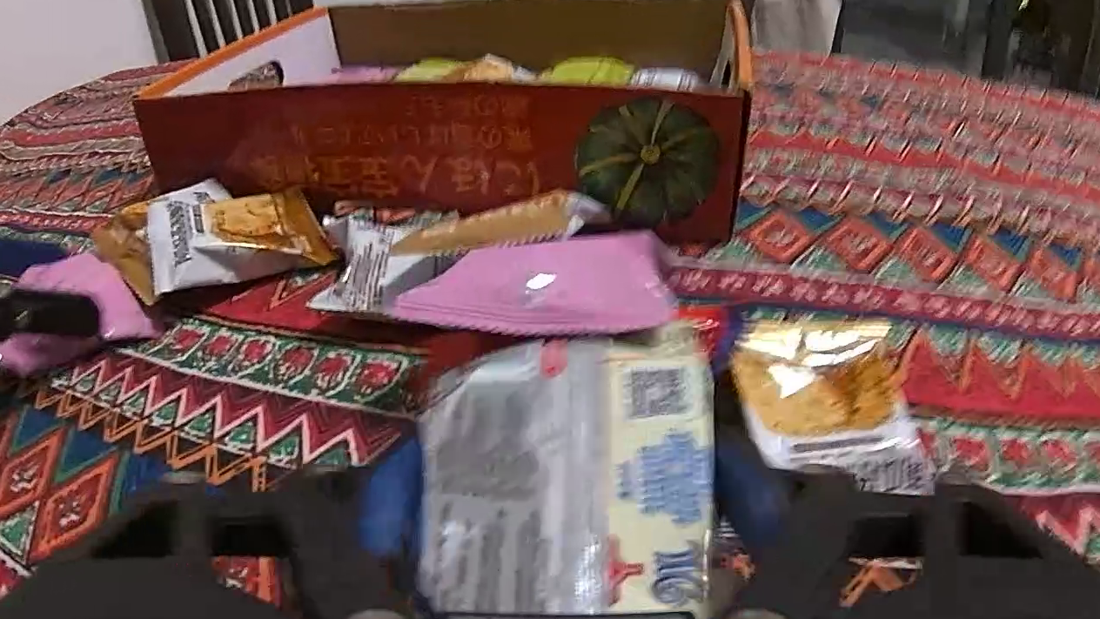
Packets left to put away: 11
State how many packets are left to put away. 11 packets
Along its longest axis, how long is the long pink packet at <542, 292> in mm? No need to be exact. 76 millimetres
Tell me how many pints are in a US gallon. There are 8 pints in a US gallon.
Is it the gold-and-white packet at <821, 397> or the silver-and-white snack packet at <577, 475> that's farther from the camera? the gold-and-white packet
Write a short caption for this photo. Sorting wrapped packets beside a red box
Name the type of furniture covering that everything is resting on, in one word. Tablecloth
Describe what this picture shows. A gripper is at a silver and pale yellow packet, with small wrapped packets and a red cardboard box on a colourful patterned cloth.
